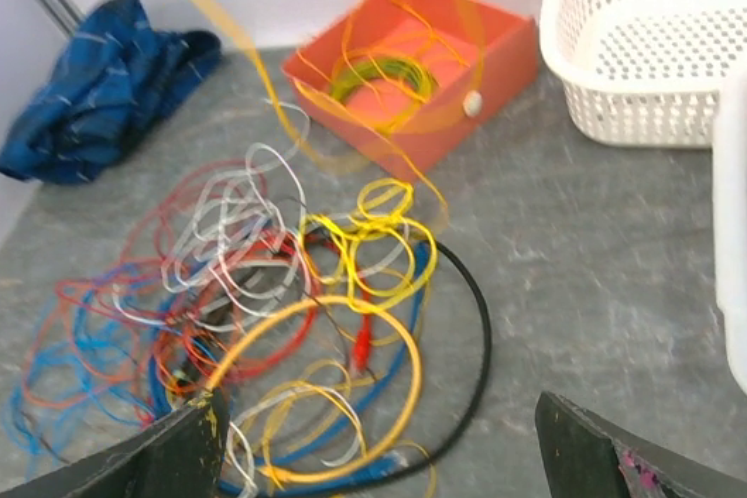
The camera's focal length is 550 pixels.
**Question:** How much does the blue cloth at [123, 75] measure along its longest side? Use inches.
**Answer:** 9.8 in

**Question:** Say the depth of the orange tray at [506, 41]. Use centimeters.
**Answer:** 50.0 cm

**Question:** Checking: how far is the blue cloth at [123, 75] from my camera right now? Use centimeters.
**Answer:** 64.9 cm

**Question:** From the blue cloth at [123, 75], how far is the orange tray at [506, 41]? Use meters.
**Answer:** 0.449 m

